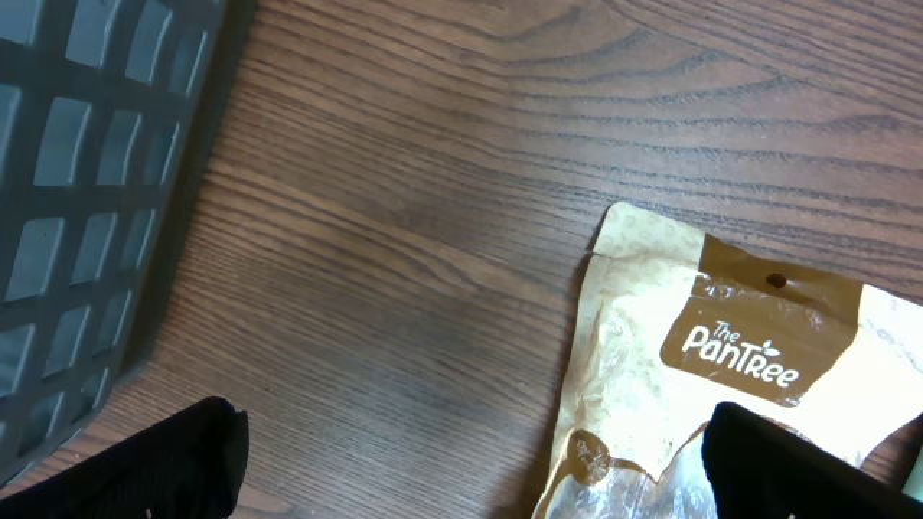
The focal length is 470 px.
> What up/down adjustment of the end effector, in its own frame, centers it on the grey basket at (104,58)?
up 2.6 in
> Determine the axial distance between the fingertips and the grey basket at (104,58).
approximately 3.2 in
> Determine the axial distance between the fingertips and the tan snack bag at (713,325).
approximately 4.0 in
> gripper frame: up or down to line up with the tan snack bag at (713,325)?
down
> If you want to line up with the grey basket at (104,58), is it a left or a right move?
left
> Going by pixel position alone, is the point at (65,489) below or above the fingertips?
below
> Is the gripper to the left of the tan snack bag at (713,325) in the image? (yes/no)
yes
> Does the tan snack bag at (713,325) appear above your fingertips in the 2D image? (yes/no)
yes
